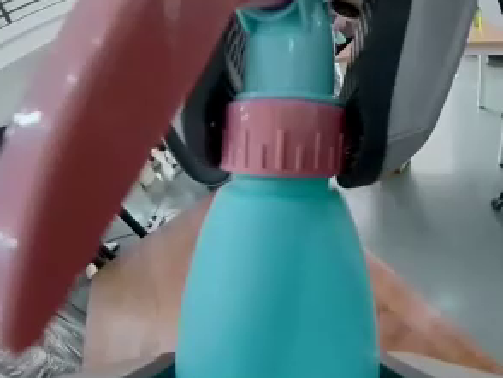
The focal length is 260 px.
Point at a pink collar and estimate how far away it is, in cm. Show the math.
Position in the image: (281, 139)
Opposite edges: (281, 177), (285, 99)
Size in the image = √((285 − 281)² + (177 − 99)²) = 78 px
Real size ≈ 1.6 cm
Depth = focal length × real size / size in the image = 260 × 1.6 / 78 = 5.3 cm
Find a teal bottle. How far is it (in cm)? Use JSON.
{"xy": [278, 365], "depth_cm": 5.6}
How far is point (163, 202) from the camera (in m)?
2.625
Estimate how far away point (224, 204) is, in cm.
6.2
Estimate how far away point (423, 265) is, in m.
1.058
